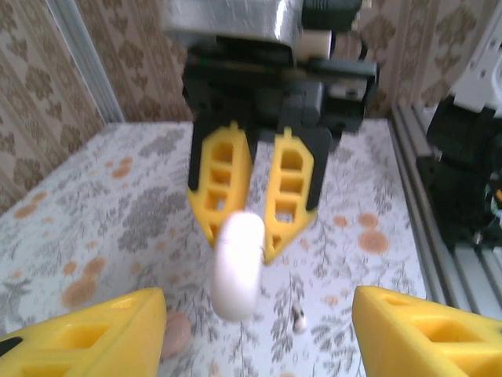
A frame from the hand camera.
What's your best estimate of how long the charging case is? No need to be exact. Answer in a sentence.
Measured along its longest side, the charging case is about 46 millimeters.

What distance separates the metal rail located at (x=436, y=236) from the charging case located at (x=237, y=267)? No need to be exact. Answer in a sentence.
The metal rail and the charging case are 381 millimeters apart.

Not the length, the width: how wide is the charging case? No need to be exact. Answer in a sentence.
The width of the charging case is 20 millimeters.

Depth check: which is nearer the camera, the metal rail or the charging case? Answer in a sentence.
Of the metal rail and the charging case, the one in front from the camera's view is the charging case.

